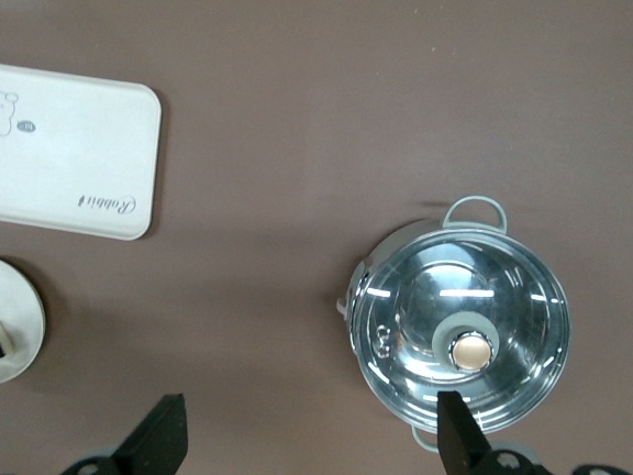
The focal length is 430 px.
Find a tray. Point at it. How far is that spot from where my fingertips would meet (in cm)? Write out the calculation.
Where the fingertips would meet: at (311, 399), depth ≈ 16.4 cm
Tray: at (64, 161), depth ≈ 61.2 cm
Ahead = object depth − fingertip depth = 61.2 − 16.4 = 44.8 cm
Right of the fingertips ≈ -38.9 cm
Down from the fingertips ≈ -18.1 cm
Total distance = √(ahead² + right² + down²) = √(44.8² + (-38.9)² + (-18.1)²) = 62.0 cm
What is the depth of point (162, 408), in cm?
13.6
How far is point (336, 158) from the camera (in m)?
0.59
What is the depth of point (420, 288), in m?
0.56
